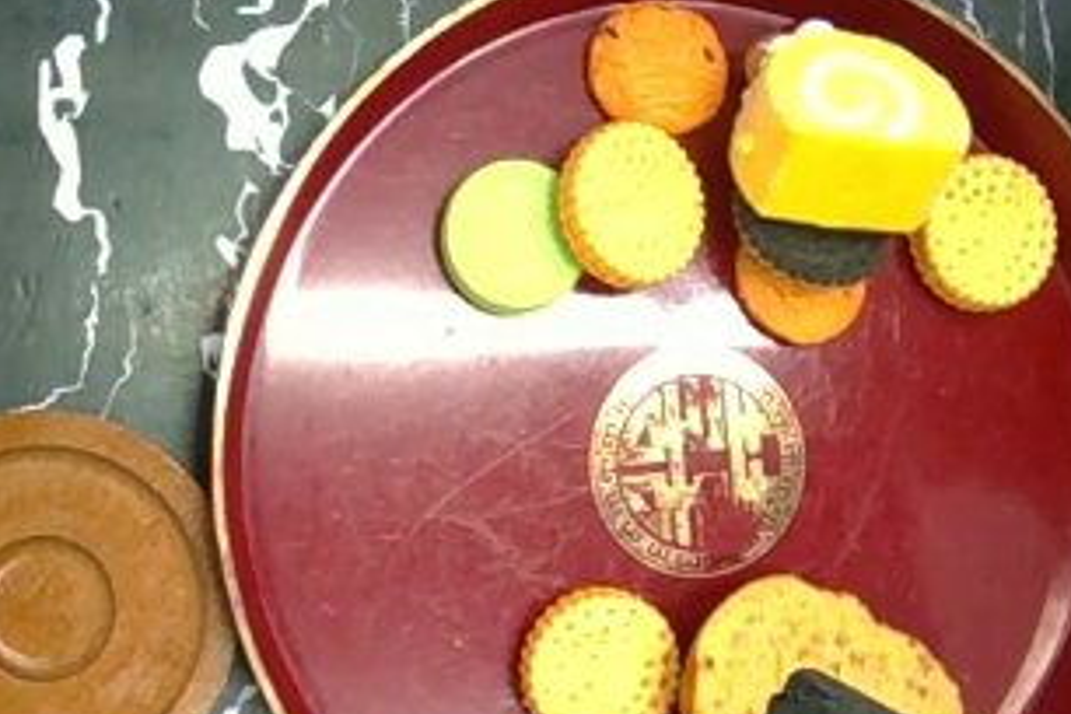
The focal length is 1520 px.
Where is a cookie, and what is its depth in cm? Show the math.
Position in the image: (649, 57)
Endpoints: (643, 122), (674, 3)
Size in the image = sqrt((674 - 643)^2 + (122 - 3)^2) = 123 px
Actual size: about 3.7 cm
Depth = focal length * actual size / size in the image = 1520 * 3.7 / 123 = 45.7 cm
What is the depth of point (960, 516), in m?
0.48
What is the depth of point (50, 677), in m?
0.42
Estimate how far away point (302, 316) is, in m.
0.44
